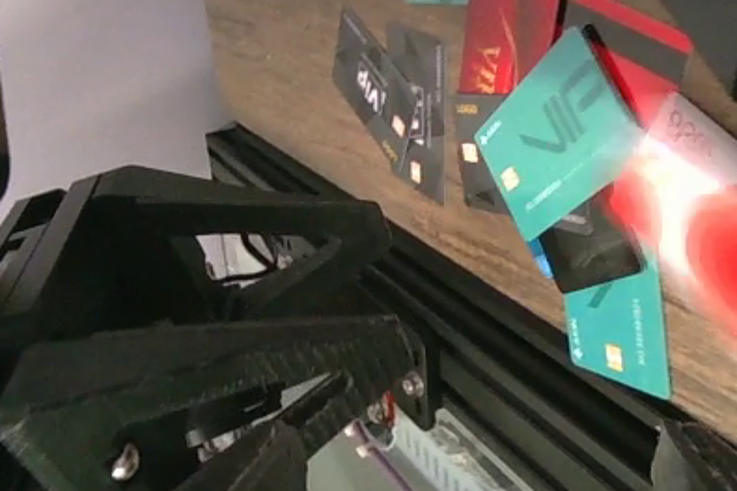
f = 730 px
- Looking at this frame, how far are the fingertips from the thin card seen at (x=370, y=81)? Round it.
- 33 cm in a straight line.
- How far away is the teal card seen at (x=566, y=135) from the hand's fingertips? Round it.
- Looks like 20 cm.
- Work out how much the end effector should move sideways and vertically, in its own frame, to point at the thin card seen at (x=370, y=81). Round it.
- You'd move 6 cm left and 4 cm down.
